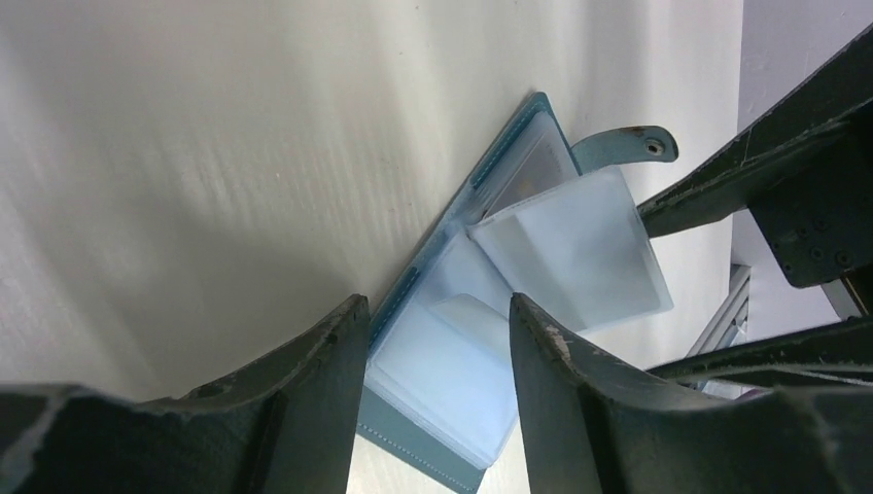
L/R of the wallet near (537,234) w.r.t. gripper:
right
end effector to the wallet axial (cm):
3.0
